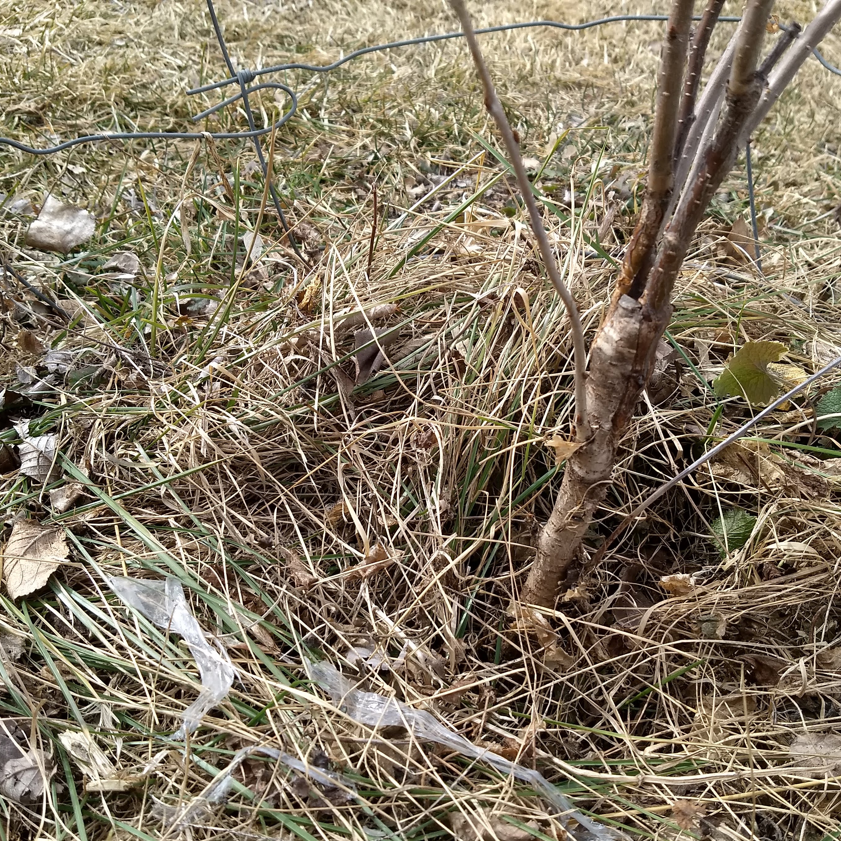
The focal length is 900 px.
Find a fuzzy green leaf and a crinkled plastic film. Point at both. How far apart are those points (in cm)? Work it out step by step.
Fuzzy green leaf: pixel (751, 372), depth ≈ 43.5 cm
Crinkled plastic film: pixel (187, 626), depth ≈ 40.7 cm
Offset in the image plane ≈ 29.0 cm
Depth offset = 43.5 − 40.7 = 2.8 cm
Distance = √(offset in the image plane² + depth offset²) = √(29.0² + 2.8²) = 29.1 cm
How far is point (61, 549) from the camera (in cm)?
42.9
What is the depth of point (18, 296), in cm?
53.6
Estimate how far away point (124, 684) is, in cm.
40.2
